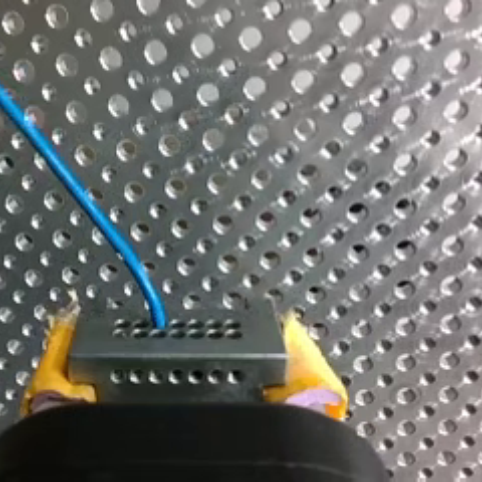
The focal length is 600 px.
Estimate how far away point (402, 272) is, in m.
0.281
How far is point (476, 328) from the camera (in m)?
0.287
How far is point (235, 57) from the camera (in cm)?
25.4
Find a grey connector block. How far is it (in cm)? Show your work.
Pixel: (213, 358)
Edge pixels: (71, 355), (283, 351)
Apparent span = sqrt((283 - 71)**2 + (355 - 351)**2) = 212 px
Real span ~ 4.3 cm
Distance = focal length * real span / apparent span = 600 * 4.3 / 212 = 12.2 cm
